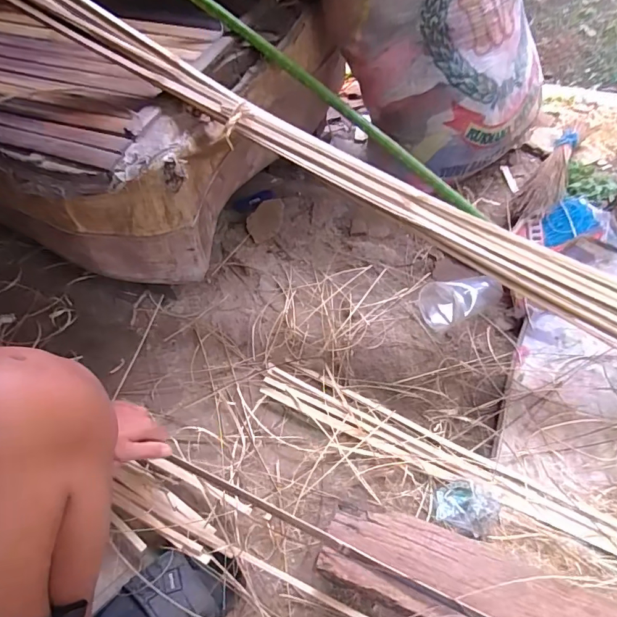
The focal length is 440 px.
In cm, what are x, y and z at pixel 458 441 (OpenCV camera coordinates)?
(25.2, 22.9, 73.2)

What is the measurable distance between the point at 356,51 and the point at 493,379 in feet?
2.225

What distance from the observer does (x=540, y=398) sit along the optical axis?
0.782 m

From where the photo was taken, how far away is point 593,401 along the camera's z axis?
0.788 m

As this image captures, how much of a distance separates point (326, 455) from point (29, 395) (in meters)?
0.501

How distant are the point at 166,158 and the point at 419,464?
0.588 metres

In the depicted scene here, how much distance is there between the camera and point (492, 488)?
64.9 centimetres

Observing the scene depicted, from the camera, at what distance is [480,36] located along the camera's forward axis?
2.900ft

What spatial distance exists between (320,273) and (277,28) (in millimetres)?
465

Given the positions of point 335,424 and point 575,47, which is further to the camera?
point 575,47

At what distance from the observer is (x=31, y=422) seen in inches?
10.41

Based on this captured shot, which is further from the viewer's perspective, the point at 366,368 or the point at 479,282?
the point at 479,282

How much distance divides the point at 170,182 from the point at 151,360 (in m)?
0.328

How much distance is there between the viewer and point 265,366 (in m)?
0.790

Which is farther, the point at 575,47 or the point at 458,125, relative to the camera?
the point at 575,47

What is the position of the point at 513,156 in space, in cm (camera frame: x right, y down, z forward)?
(50.3, -36.5, 117.1)

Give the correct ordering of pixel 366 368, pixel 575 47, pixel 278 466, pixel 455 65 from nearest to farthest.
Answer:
pixel 278 466
pixel 366 368
pixel 455 65
pixel 575 47

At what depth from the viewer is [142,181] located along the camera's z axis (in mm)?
641

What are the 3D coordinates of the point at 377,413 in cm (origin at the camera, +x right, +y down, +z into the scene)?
(11.4, 18.2, 73.2)

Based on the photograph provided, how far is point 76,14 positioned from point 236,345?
55.1 cm

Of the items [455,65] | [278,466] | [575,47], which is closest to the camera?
[278,466]

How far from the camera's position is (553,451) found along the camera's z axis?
712 millimetres

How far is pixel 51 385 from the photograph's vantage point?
0.932 ft
